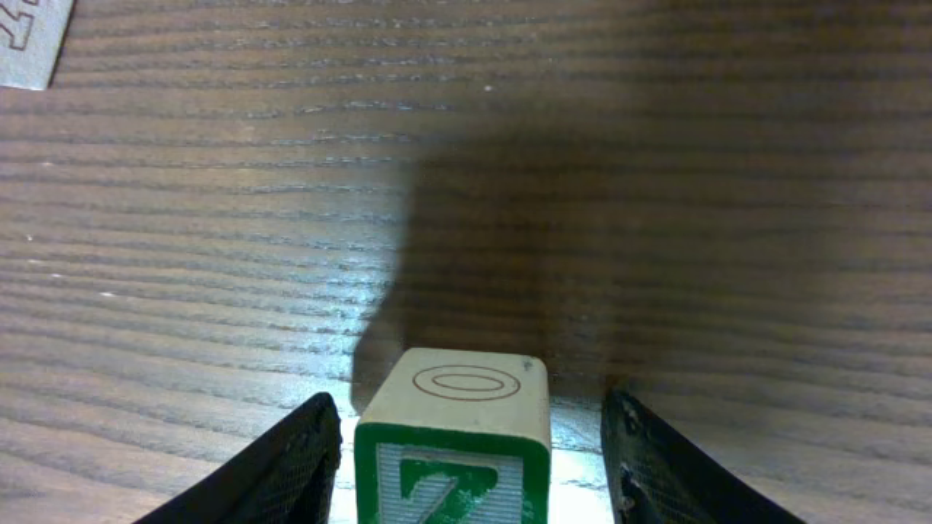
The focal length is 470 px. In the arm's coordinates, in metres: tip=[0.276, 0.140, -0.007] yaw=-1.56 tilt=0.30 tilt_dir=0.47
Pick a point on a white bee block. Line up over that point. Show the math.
White bee block: at (455, 424)
Spot straight below the gripper: (460, 433)
Gap right in the picture ≈ 0.002 m
Gap up in the picture ≈ 0.014 m
Picture right, in the arm's axes = (cos(yaw), sin(yaw)) = (cos(-1.56), sin(-1.56)) = (0.011, -1.000)
Picture up, in the arm's axes = (-sin(yaw), cos(yaw)) = (1.000, 0.011)
Move = gap right × picture right + gap up × picture up = 0.002 × (0.011, -1.000) + 0.014 × (1.000, 0.011) = (0.014, -0.002) m
Goal = tip + move = (0.276, 0.140) + (0.014, -0.002) = (0.290, 0.138) m
Length of the move = √(0.014² + (-0.002)²) = 0.014 m
Lined up already (within 0.02 m)? 0.014 < 0.02, so yes
